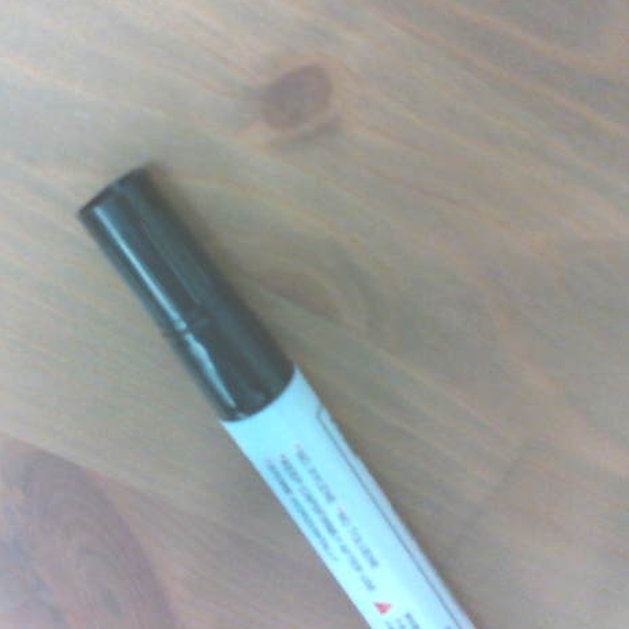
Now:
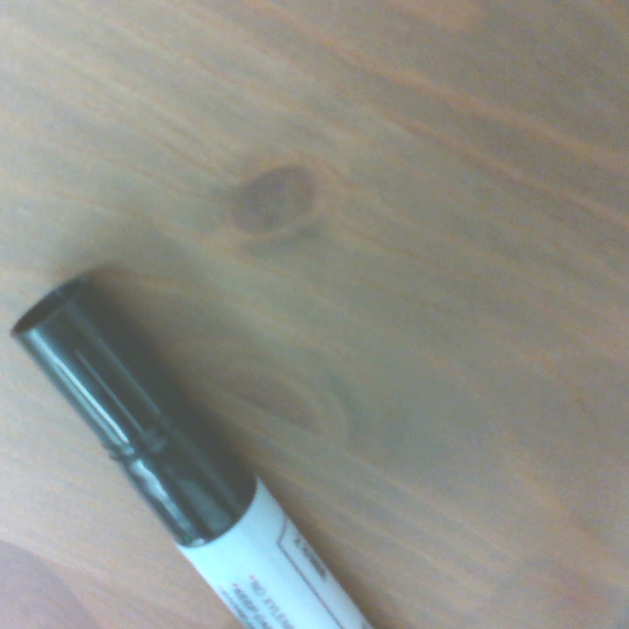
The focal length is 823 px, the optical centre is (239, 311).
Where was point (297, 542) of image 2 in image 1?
[332, 421]
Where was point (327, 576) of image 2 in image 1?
[358, 458]
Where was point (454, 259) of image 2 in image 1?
[449, 148]
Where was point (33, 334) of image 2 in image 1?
[97, 211]
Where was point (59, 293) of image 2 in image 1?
[113, 183]
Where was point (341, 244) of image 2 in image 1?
[354, 137]
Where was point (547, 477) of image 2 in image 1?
[540, 356]
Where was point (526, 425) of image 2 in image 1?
[518, 305]
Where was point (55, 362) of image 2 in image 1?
[116, 235]
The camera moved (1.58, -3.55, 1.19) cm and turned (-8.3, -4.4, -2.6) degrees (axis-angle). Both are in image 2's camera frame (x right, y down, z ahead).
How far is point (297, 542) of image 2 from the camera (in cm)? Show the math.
Match in image 1: (332, 421)
Lens distortion: small
Corrected for the turn = (332, 421) rotated by (8.3, 4.4, 2.6) degrees = (393, 307)
Parallax in y = 307 − 542 = -235 px
Pixels from centre = 307 − 311 = -4 px
Depth = (focal length × move down − pixels from centre × move ahead) ÷ parallax = (823 × (-3.55) − (-4) × 1.19) ÷ (-235) = (-2921.65 − (-4.76)) ÷ (-235) = -2916.89 ÷ (-235) = 12.4 cm
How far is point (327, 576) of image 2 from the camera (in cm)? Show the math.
Match in image 1: (358, 458)
Lens distortion: small
Corrected for the turn = (358, 458) rotated by (8.3, 4.4, 2.6) degrees = (417, 345)
Parallax in y = 345 − 576 = -231 px
Pixels from centre = 345 − 311 = 34 px
Depth = (focal length × move down − pixels from centre × move ahead) ÷ parallax = (823 × (-3.55) − 34 × 1.19) ÷ (-231) = (-2921.65 − 40.46) ÷ (-231) = -2962.11 ÷ (-231) = 12.8 cm
